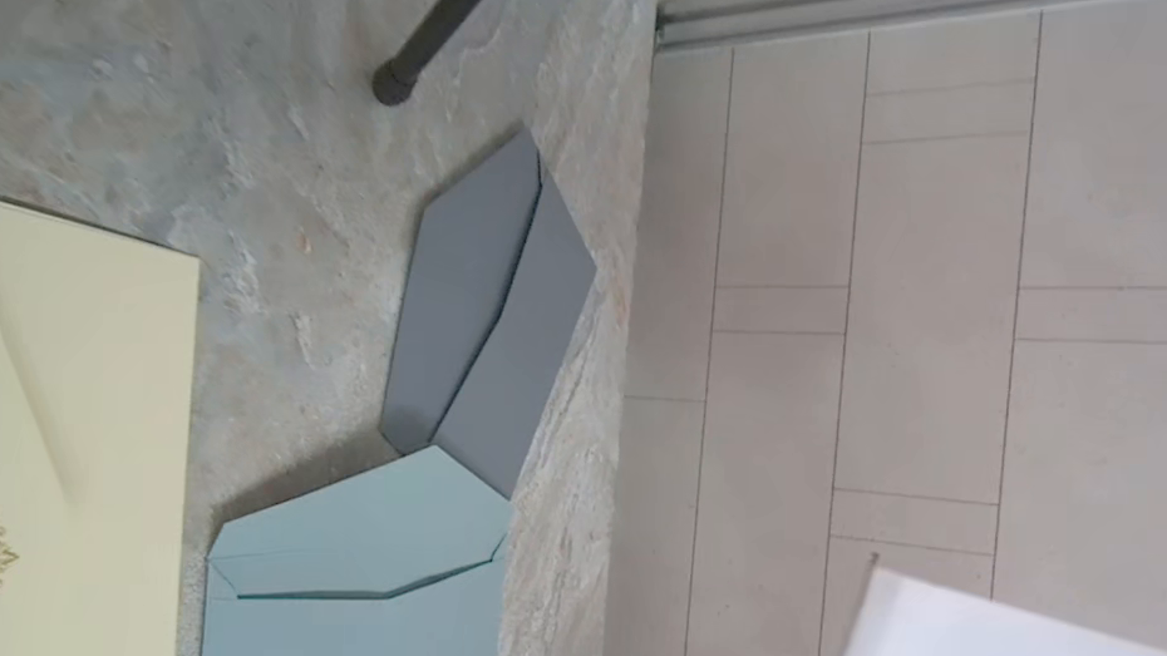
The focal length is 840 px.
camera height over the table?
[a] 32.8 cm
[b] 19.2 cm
a

